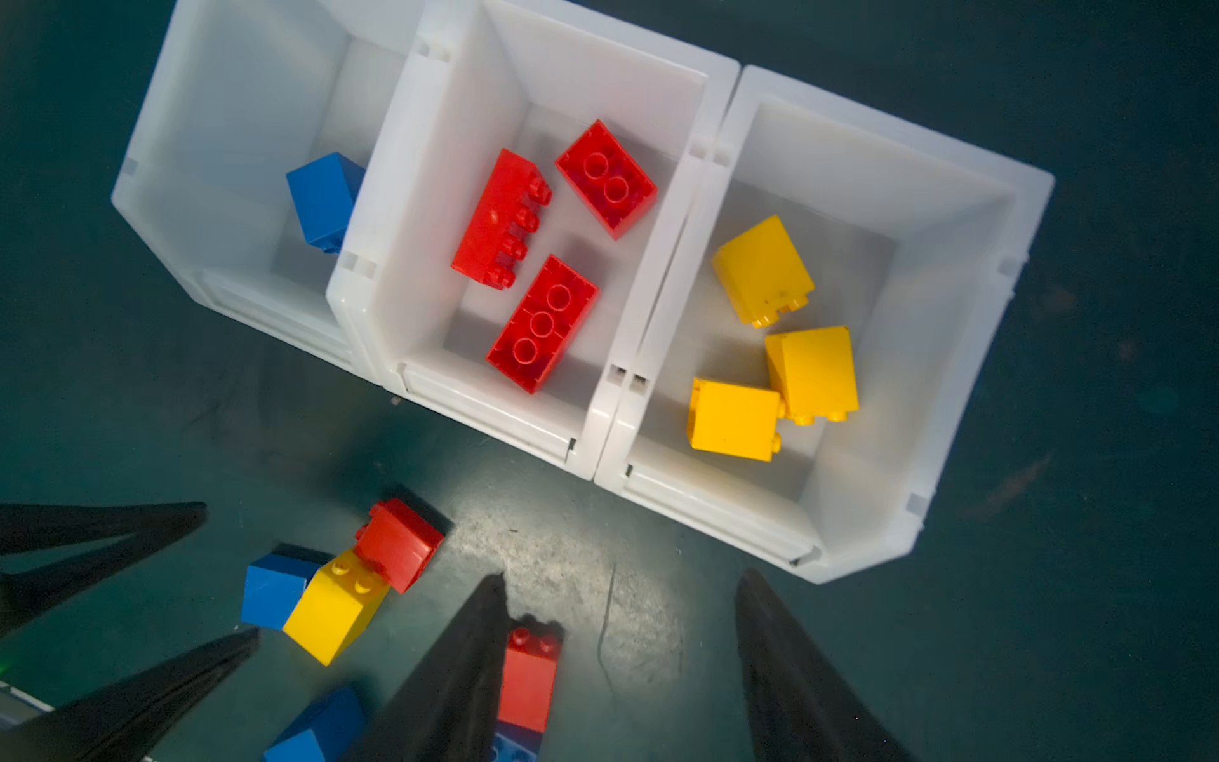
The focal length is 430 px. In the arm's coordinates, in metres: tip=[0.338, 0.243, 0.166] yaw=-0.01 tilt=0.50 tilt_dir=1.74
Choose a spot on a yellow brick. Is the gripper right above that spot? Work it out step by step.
Yellow brick: pixel (734, 414)
Spot straight below the gripper: (628, 477)
Gap right in the image ≈ 0.052 m
Gap up in the image ≈ 0.028 m
Image right, in the arm's axes = (cos(yaw), sin(yaw)) = (cos(-0.01), sin(-0.01)) = (1.000, -0.010)
Image up, in the arm's axes = (-sin(yaw), cos(yaw)) = (0.010, 1.000)
Move = gap right · image right + gap up · image up = 0.052 · (1.000, -0.010) + 0.028 · (0.010, 1.000) = (0.052, 0.027) m
Target = tip + move = (0.338, 0.243) + (0.052, 0.027) = (0.390, 0.270) m
Length of the move = √(0.052² + 0.027²) = 0.059 m
Lined up (within 0.02 m)? 0.059 ≥ 0.02, so no
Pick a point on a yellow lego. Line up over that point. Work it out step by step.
Yellow lego: pixel (759, 268)
Spot straight below the gripper: (628, 477)
Gap right in the image ≈ 0.064 m
Gap up in the image ≈ 0.095 m
Image right, in the arm's axes = (cos(yaw), sin(yaw)) = (cos(-0.01), sin(-0.01)) = (1.000, -0.010)
Image up, in the arm's axes = (-sin(yaw), cos(yaw)) = (0.010, 1.000)
Move = gap right · image right + gap up · image up = 0.064 · (1.000, -0.010) + 0.095 · (0.010, 1.000) = (0.065, 0.094) m
Target = tip + move = (0.338, 0.243) + (0.065, 0.094) = (0.403, 0.337) m
Length of the move = √(0.065² + 0.094²) = 0.114 m
Lined up before moving (within 0.02 m)? 0.114 ≥ 0.02, so no
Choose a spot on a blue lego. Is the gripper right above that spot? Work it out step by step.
Blue lego: pixel (324, 186)
Spot straight below the gripper: (628, 477)
Gap right in the image ≈ -0.162 m
Gap up in the image ≈ 0.140 m
Image right, in the arm's axes = (cos(yaw), sin(yaw)) = (cos(-0.01), sin(-0.01)) = (1.000, -0.010)
Image up, in the arm's axes = (-sin(yaw), cos(yaw)) = (0.010, 1.000)
Move = gap right · image right + gap up · image up = -0.162 · (1.000, -0.010) + 0.140 · (0.010, 1.000) = (-0.161, 0.142) m
Target = tip + move = (0.338, 0.243) + (-0.161, 0.142) = (0.177, 0.385) m
Length of the move = √((-0.161)² + 0.142²) = 0.215 m
Lined up (within 0.02 m)? 0.215 ≥ 0.02, so no
